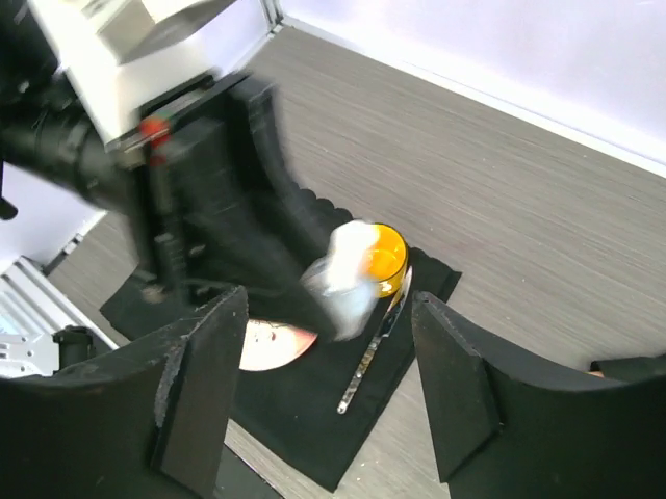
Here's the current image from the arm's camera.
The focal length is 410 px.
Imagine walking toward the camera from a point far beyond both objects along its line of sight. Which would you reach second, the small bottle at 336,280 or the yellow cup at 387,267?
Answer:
The small bottle.
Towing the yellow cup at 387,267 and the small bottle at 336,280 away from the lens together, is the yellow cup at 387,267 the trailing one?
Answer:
No.
